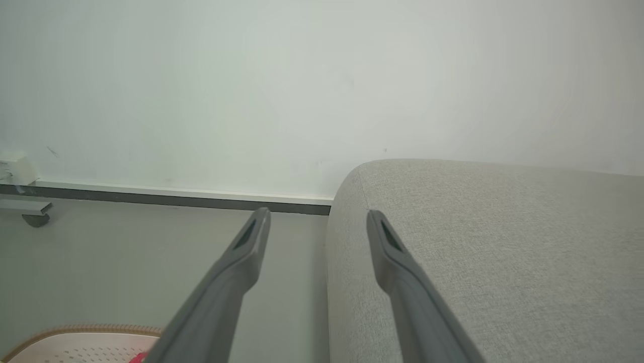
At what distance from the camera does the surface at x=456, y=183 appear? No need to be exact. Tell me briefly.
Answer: About 37 centimetres from the camera.
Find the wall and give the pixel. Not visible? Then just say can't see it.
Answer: x=302, y=75
